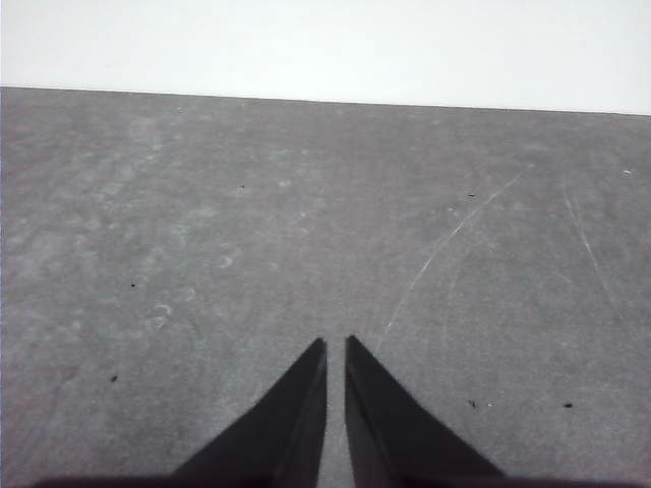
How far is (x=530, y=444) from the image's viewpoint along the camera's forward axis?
0.233 meters

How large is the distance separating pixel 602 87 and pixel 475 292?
49.5 centimetres

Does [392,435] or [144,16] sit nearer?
[392,435]

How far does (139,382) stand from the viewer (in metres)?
0.254

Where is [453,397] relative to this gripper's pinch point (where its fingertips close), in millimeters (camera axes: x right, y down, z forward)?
(65, 56, 132)

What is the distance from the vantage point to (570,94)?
26.07 inches

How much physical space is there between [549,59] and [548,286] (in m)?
0.431

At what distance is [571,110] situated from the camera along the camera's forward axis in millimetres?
685

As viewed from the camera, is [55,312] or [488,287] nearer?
[55,312]

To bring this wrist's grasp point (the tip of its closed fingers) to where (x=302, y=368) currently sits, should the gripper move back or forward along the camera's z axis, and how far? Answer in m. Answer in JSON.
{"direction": "back", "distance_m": 0.021}

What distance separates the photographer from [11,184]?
0.433m

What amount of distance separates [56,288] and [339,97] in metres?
0.489

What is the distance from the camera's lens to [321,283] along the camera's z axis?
33.3cm

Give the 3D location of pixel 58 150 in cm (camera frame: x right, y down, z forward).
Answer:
(-30.0, -10.0, 50.3)

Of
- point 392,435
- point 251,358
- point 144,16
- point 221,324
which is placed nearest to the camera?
point 392,435

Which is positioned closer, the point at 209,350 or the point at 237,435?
the point at 237,435

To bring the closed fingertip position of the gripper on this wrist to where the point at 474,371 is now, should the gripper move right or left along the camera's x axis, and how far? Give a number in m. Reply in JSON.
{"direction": "right", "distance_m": 0.082}

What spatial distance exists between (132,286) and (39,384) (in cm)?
8.8

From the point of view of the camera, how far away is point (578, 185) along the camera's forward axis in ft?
1.600

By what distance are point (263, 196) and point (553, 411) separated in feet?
0.975

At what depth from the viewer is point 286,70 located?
0.666 metres

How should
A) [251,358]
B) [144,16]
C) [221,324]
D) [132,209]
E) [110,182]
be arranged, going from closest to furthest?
[251,358] → [221,324] → [132,209] → [110,182] → [144,16]

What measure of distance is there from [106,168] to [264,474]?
475 millimetres

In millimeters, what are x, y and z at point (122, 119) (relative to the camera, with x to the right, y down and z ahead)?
(-271, -158, 591)

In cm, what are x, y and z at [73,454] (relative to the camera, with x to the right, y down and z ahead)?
(-12.3, 10.1, 21.7)

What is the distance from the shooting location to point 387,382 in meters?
0.094

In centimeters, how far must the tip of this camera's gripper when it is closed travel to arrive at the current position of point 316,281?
21.3
